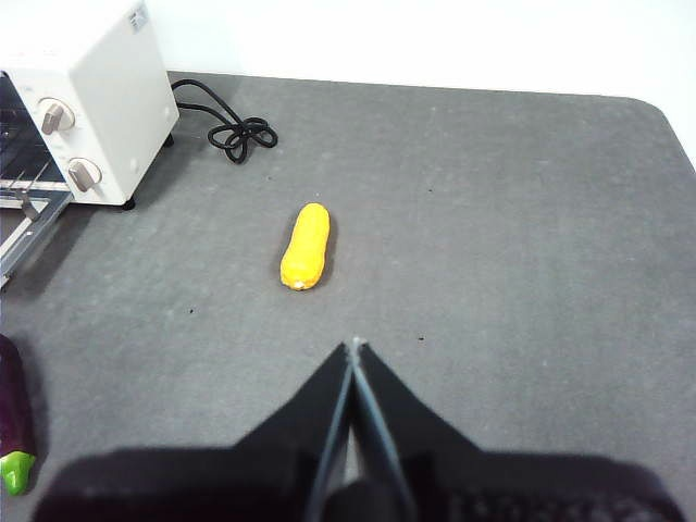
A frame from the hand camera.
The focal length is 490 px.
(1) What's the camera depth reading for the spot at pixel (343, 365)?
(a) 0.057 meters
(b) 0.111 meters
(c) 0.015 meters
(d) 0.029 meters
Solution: b
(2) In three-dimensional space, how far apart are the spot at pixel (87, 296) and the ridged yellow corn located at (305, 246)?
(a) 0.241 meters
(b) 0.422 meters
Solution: a
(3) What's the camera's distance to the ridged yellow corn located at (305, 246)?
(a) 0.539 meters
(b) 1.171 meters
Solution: a
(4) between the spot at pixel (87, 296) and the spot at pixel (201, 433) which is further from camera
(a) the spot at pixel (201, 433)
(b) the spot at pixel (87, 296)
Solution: b
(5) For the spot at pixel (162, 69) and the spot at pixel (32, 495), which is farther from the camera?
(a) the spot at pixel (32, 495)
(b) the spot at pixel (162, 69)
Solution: b
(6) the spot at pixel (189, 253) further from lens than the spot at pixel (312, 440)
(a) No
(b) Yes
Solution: b
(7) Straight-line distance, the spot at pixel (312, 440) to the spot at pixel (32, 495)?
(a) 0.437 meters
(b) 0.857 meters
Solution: a
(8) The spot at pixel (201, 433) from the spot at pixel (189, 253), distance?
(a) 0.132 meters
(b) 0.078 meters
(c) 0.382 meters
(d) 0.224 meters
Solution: d
